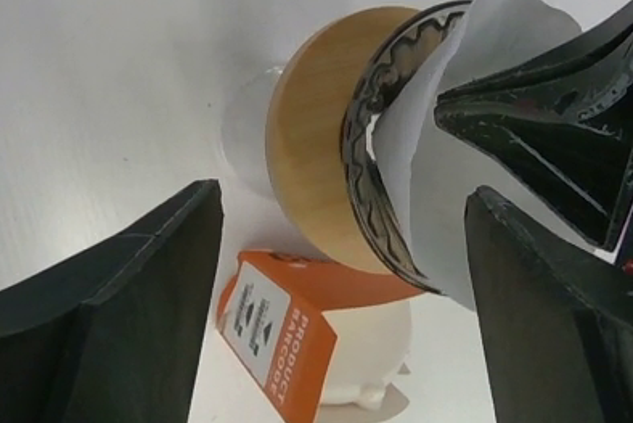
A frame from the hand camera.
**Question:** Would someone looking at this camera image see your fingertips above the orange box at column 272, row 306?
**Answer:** yes

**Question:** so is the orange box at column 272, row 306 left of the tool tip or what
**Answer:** yes

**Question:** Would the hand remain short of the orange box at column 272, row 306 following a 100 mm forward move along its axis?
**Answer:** no

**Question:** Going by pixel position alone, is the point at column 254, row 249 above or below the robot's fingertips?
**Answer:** below

